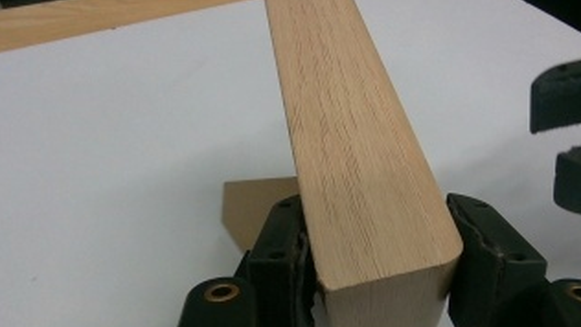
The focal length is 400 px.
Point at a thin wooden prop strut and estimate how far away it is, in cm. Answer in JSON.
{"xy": [383, 236], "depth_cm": 7.1}
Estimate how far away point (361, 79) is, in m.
0.093
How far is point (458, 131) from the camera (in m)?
0.292
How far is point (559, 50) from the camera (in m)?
0.393
